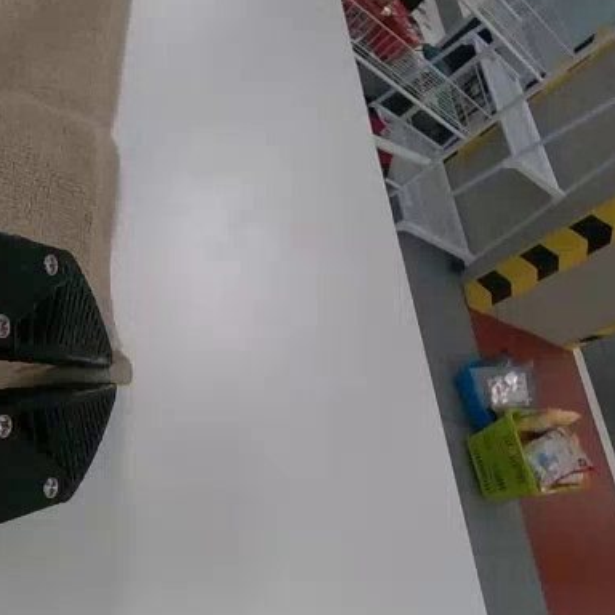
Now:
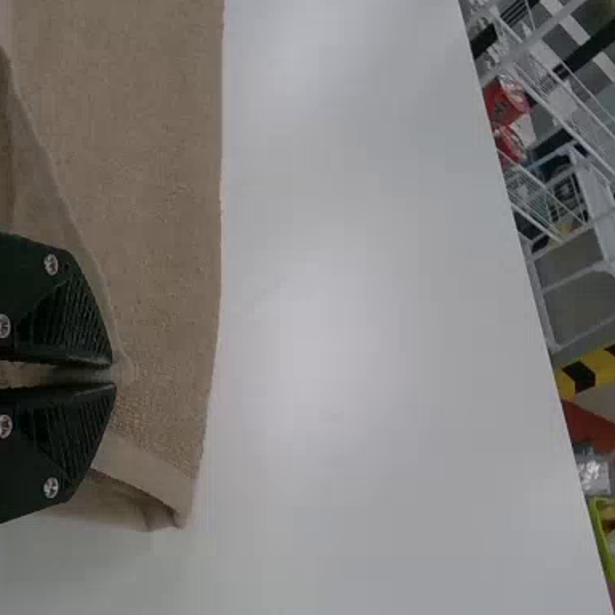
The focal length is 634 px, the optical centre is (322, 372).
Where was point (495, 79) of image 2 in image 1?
out of view
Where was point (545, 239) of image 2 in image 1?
[452, 139]
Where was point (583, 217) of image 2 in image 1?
[489, 109]
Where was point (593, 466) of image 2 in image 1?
[512, 378]
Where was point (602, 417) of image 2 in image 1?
[520, 328]
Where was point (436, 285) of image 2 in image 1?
[193, 91]
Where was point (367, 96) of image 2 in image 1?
out of view
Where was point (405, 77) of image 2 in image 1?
out of view
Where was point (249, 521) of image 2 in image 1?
out of view
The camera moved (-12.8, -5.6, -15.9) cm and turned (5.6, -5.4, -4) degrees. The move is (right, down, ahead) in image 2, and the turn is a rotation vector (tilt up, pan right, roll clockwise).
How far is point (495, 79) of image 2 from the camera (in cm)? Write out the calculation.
Match in image 1: out of view, so can't triangulate
Depth by eye ≈ 163.9 cm
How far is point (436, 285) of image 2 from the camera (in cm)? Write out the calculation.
Match in image 1: (193, 91)
Lens distortion: small
Corrected for the turn = (193, 91) rotated by (-5.6, 5.4, 4) degrees = (275, 160)
Parallax in x = 275 - 436 = -161 px
Pixels from centre = 275 - 322 = -47 px
Depth = (focal length * move right - pixels from centre * move ahead) / parallax = (634 * (-12.8) - (-47) * (-15.9)) / (-161) = (-8115.2 - 747.3) / (-161) = -8862.5 / (-161) = 55.0 cm
